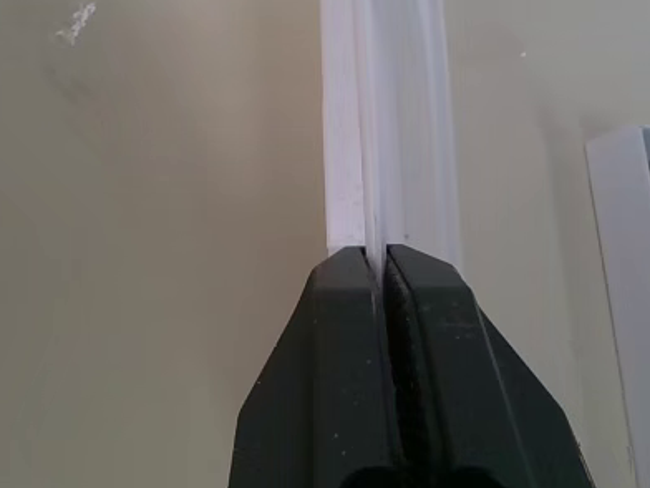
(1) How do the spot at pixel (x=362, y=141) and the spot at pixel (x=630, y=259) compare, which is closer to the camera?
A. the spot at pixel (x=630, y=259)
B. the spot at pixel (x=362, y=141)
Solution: B.
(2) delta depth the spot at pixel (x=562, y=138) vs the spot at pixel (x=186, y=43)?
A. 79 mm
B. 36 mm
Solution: A.
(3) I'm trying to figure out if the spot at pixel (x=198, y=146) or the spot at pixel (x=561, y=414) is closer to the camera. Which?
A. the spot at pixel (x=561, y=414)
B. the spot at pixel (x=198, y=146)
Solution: A.
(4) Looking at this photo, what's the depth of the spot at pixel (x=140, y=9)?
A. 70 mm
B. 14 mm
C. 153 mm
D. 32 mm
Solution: C.
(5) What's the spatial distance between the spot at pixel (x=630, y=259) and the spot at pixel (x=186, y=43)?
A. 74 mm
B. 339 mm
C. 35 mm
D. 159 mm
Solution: D.
